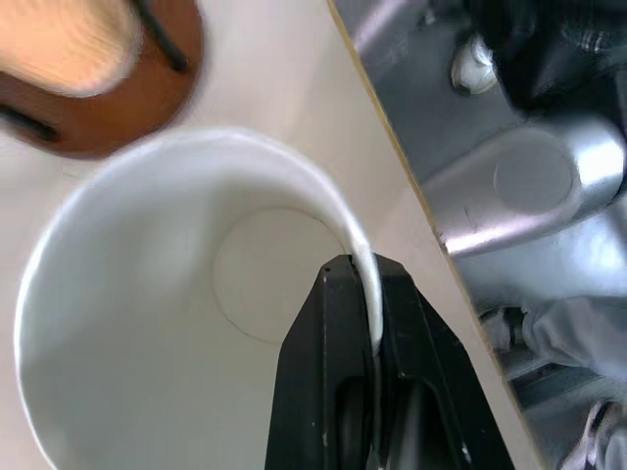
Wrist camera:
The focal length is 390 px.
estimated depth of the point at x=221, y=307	5.5 in
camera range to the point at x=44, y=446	2.9 in
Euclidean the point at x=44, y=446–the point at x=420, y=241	5.9 in
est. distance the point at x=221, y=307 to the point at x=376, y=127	4.2 in
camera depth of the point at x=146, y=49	7.0 in
